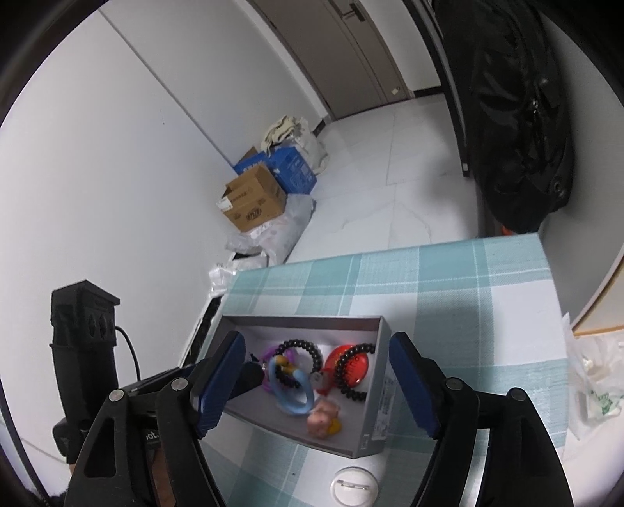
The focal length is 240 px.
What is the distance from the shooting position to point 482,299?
177 millimetres

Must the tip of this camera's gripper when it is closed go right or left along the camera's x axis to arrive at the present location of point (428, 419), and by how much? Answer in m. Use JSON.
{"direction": "right", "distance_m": 0.035}

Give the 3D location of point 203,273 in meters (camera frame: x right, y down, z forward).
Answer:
(-0.548, 0.014, 1.057)

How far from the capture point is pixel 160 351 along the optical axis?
0.833 metres

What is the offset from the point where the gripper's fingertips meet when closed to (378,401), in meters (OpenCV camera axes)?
(0.038, 0.050, 0.009)

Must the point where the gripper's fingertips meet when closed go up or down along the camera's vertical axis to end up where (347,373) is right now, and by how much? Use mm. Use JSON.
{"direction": "down", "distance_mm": 54}

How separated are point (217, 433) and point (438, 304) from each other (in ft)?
0.929

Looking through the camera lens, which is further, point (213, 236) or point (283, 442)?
point (213, 236)

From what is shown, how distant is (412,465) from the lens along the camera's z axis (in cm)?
12.5

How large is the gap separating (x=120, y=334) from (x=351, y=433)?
97.4cm

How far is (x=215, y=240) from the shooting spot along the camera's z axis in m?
1.118

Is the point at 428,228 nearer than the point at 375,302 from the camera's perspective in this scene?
No

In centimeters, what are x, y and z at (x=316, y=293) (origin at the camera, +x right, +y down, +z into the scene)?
(-0.2, 2.7, 28.7)

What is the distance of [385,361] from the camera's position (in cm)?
15.1

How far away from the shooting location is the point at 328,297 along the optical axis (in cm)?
27.4

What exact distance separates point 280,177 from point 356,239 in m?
0.535

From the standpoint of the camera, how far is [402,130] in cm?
133.5

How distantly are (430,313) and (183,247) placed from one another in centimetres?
106.2

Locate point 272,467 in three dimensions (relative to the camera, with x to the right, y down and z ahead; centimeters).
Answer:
(-4.4, 18.9, 17.1)

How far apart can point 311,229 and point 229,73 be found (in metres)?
1.257

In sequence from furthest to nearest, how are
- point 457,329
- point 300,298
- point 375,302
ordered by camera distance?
point 300,298
point 375,302
point 457,329

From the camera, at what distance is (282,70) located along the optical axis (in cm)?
158.6

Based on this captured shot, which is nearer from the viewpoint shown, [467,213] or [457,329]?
[457,329]

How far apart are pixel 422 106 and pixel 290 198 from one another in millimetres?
1390

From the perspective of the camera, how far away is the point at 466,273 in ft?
0.658

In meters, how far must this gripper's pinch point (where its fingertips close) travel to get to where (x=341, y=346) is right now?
0.097

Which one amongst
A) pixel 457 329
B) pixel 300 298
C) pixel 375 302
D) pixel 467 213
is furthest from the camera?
pixel 467 213
